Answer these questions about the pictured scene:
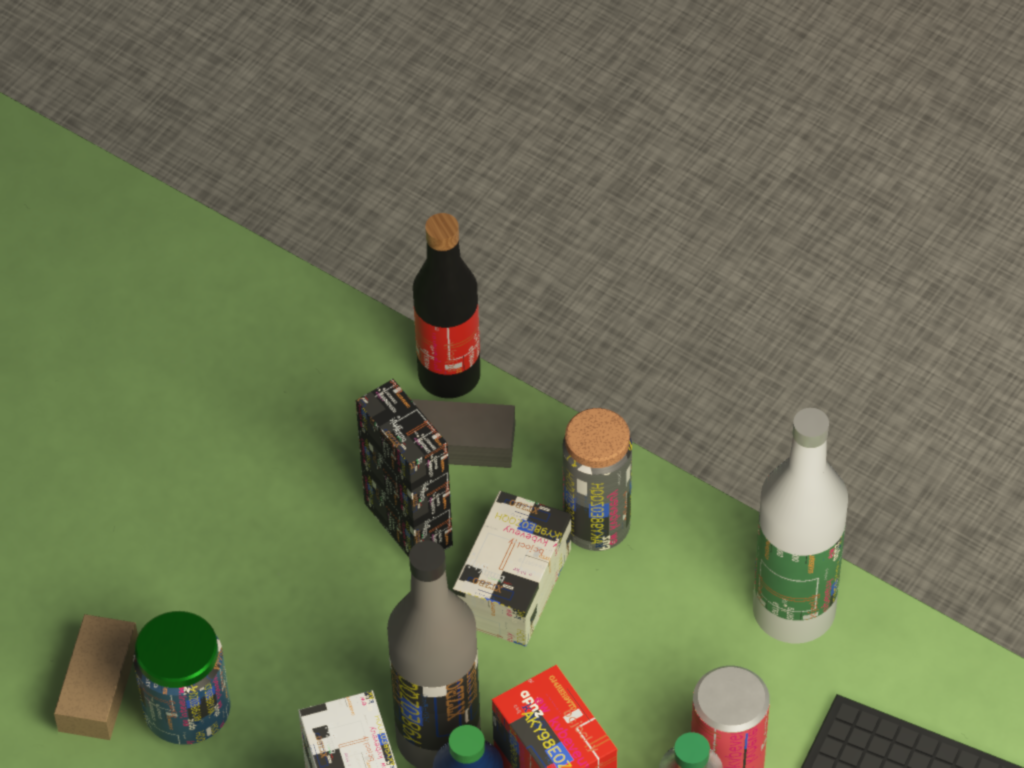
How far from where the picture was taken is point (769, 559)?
10.716 ft

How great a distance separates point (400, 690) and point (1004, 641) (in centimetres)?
125.2

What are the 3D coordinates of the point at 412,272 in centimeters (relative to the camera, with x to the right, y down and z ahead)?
(-12.3, -13.8, 457.1)

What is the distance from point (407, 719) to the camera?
10.592 feet

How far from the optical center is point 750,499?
4.374m

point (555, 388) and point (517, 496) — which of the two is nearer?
point (517, 496)

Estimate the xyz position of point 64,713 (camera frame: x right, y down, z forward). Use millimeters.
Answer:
(-397, 293, 3290)

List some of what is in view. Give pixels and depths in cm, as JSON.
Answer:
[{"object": "jar", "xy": [181, 678], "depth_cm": 321.7}, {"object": "box", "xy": [514, 566], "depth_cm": 333.9}]

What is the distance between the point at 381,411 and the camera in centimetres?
330.4

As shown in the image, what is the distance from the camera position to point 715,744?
10.489 feet

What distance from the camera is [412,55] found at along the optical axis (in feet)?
15.648

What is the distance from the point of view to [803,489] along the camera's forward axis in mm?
3183

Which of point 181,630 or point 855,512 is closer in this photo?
point 181,630

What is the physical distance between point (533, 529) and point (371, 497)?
16.3 cm

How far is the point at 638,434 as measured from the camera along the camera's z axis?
4429mm

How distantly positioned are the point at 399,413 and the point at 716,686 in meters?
0.378

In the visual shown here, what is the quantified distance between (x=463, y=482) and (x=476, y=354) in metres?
0.123
